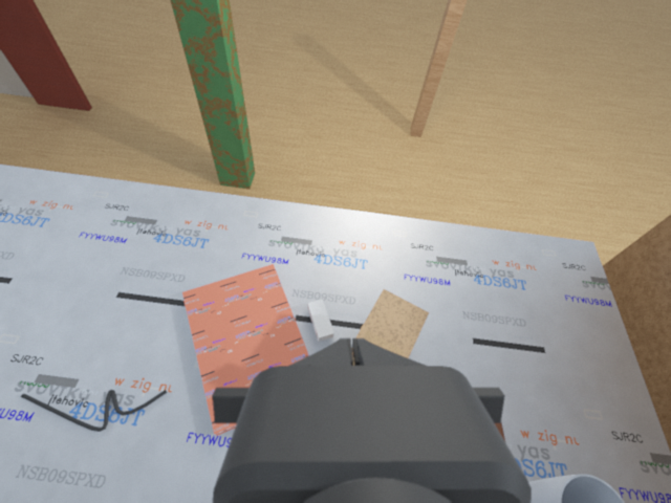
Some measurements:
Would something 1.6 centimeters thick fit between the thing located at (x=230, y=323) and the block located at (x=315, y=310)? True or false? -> True.
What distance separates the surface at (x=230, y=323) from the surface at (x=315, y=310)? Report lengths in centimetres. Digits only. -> 13.4
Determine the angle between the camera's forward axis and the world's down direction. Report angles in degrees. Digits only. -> 34
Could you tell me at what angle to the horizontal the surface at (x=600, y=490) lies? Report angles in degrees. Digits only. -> 88
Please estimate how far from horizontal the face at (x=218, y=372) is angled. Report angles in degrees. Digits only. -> 0
